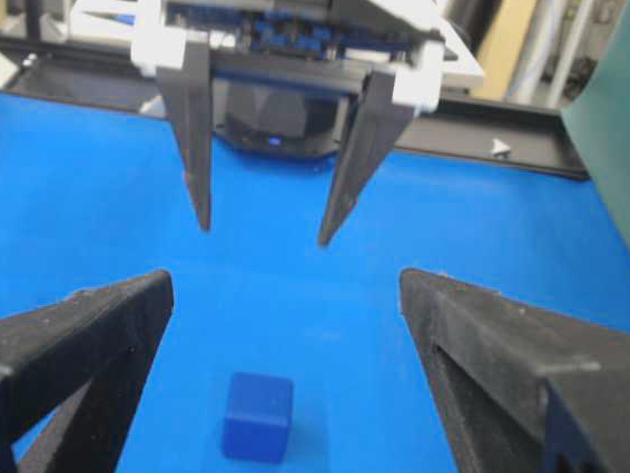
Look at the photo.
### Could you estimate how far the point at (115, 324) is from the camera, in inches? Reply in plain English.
Measured from the camera, the point at (115, 324) is 4.9 in away.

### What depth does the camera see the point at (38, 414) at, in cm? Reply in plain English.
In camera coordinates, the point at (38, 414) has a depth of 9.7 cm.

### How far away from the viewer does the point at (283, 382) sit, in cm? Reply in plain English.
From the lens, the point at (283, 382) is about 44.1 cm away.

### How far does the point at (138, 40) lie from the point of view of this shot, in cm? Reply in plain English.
The range from the camera to the point at (138, 40) is 26.2 cm.

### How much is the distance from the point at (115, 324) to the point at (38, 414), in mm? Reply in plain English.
Going straight from the point at (115, 324) to the point at (38, 414) covers 28 mm.

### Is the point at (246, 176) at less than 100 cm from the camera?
Yep

